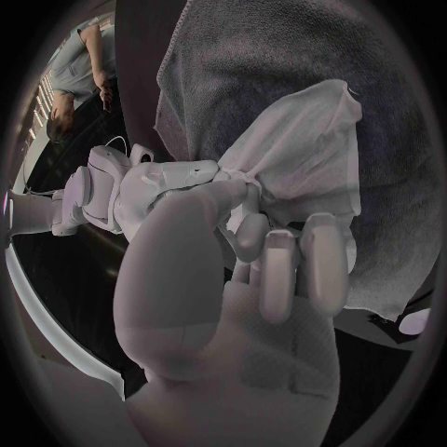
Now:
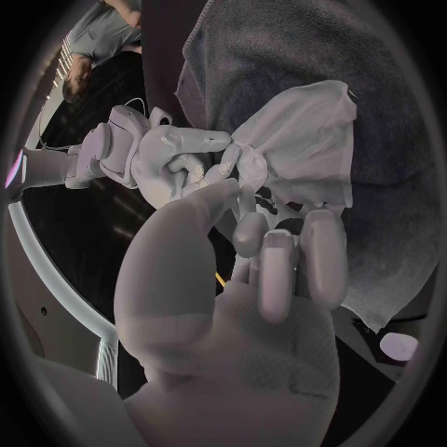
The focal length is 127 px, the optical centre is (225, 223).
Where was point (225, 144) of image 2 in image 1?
[212, 174]
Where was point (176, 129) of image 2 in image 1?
[158, 166]
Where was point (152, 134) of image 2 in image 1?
[132, 175]
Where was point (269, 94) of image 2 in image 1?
[256, 109]
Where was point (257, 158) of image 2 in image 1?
[249, 183]
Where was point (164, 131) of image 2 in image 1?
[144, 170]
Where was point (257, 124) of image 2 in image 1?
[246, 145]
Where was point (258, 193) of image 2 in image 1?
hidden
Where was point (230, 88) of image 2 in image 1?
[211, 111]
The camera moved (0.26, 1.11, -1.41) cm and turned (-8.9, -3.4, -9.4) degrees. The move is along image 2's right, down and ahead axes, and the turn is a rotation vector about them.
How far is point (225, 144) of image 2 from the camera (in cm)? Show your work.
Match in image 1: (212, 174)
Lens distortion: too large to triangulate
Depth by eye ≈ 14.5 cm
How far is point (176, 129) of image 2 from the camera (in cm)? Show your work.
Match in image 1: (158, 166)
Lens distortion: too large to triangulate
Depth by eye ≈ 13.0 cm
